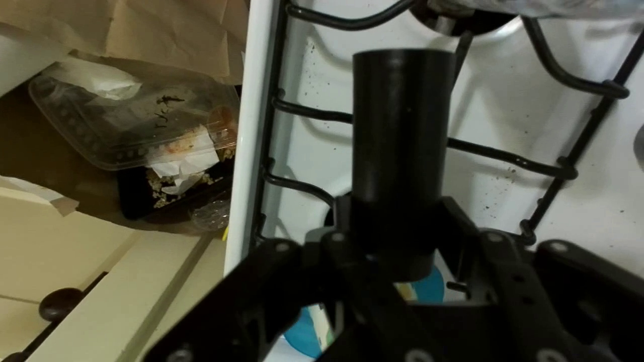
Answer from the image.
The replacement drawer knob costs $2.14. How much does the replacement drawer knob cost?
$2.14
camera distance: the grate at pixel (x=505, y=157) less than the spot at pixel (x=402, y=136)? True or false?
False.
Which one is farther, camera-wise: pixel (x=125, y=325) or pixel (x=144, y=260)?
Pixel (x=144, y=260).
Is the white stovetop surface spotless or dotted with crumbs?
Dotted with crumbs
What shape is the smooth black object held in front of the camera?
It is a cylinder.
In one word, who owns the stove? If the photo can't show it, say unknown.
Unknown
